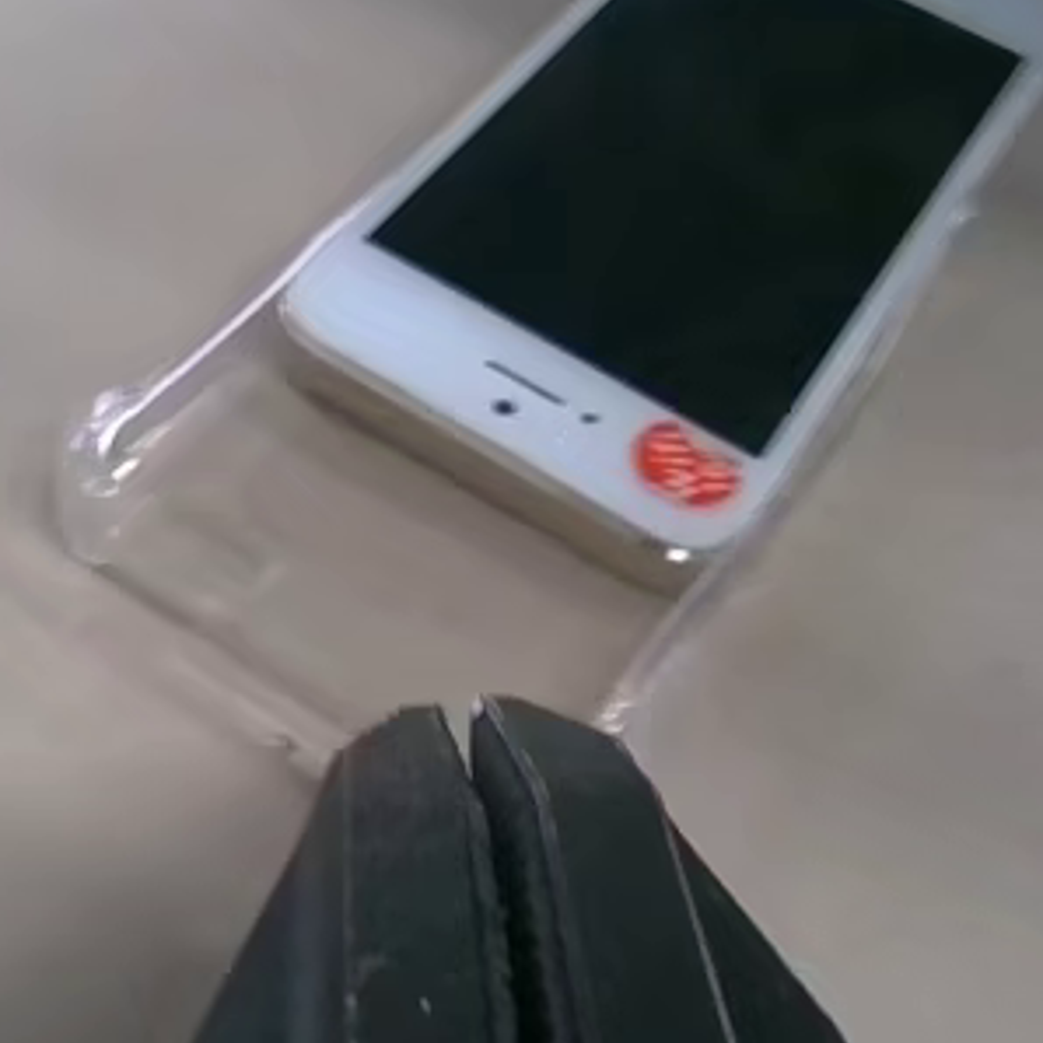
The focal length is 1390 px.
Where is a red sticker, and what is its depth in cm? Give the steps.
Pixel: (680, 467)
Endpoints: (637, 435), (726, 498)
Size in the image = sqrt((726 - 637)^2 + (498 - 435)^2) = 109 px
Actual size ≈ 1.0 cm
Depth = focal length * actual size / size in the image = 1390 * 1.0 / 109 = 12.8 cm
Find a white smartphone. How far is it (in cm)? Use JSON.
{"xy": [628, 281], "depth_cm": 14.6}
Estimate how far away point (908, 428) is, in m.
0.151
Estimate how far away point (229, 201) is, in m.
0.152
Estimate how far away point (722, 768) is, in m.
0.123
